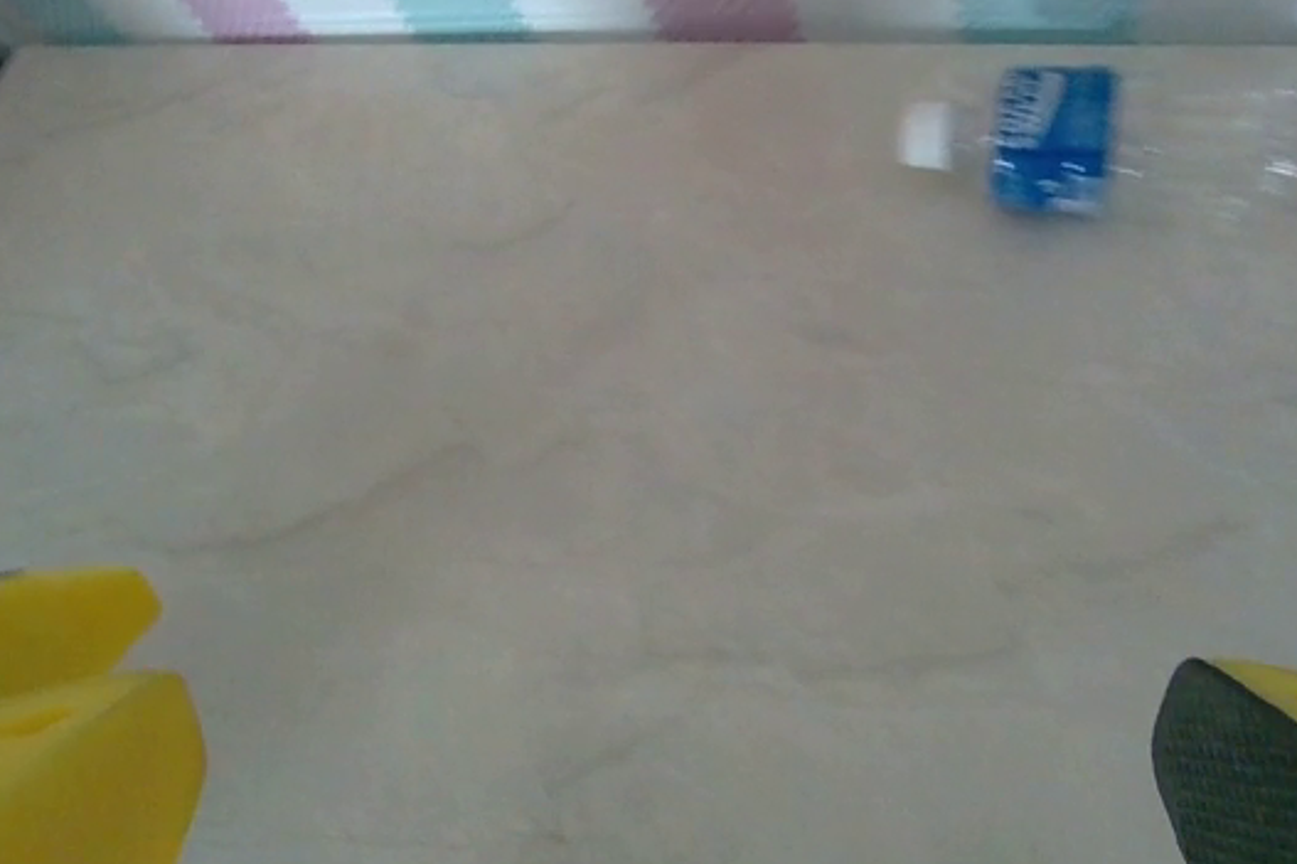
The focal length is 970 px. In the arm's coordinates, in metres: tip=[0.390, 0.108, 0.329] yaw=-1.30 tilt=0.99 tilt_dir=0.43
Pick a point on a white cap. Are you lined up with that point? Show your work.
White cap: pixel (929, 121)
Going straight down, the gripper lands at: (874, 851)
Gap right in the picture: about 0.060 m
Gap up in the picture: about 0.296 m
Picture right, in the arm's axes = (cos(yaw), sin(yaw)) = (cos(-1.30), sin(-1.30)) = (0.267, -0.964)
Picture up, in the arm's axes = (-sin(yaw), cos(yaw)) = (0.964, 0.267)
Move = gap right * picture right + gap up * picture up = 0.060 * (0.267, -0.964) + 0.296 * (0.964, 0.267) = (0.301, 0.021) m
New position = tip + move = (0.390, 0.108) + (0.301, 0.021) = (0.691, 0.129) m
Distance to move = sqrt(0.301^2 + 0.021^2) = 0.302 m
Lined up (within 0.02 m)? 0.302 >= 0.02, so no
